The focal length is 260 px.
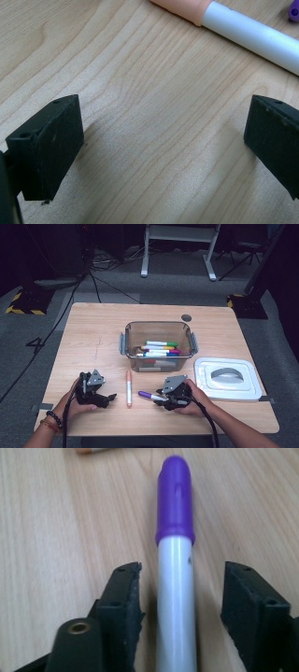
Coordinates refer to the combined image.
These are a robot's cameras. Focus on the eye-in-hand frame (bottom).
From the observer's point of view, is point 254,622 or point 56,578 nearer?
point 254,622

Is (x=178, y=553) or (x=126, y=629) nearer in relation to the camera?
(x=126, y=629)

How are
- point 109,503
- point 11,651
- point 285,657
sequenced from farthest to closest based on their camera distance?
point 109,503, point 11,651, point 285,657

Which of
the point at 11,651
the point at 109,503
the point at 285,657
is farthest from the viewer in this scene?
the point at 109,503

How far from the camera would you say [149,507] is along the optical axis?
0.132 m

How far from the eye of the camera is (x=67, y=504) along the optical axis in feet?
0.432

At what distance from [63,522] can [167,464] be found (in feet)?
0.186

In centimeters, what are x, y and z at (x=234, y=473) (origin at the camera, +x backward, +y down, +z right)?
(-14.1, -4.7, 4.7)

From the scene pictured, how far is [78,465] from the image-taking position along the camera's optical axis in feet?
0.466

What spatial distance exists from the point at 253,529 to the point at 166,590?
0.058 m

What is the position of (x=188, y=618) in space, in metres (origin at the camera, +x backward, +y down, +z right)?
(-0.099, 0.023, 0.015)

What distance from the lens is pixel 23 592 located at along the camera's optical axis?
11.3cm

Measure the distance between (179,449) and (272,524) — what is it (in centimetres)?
6.7

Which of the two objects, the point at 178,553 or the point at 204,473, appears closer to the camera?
the point at 178,553

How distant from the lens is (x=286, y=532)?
12.7cm

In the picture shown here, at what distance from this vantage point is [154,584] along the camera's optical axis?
115mm

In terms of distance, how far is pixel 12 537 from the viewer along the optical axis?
0.124 metres

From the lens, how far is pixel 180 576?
4.10 inches

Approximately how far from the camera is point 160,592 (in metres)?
0.105

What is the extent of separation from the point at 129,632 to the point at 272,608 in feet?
0.123

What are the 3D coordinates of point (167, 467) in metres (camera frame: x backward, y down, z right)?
(-0.120, -0.043, 0.008)

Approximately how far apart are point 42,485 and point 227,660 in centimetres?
12.2

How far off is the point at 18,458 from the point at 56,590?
8.1 centimetres
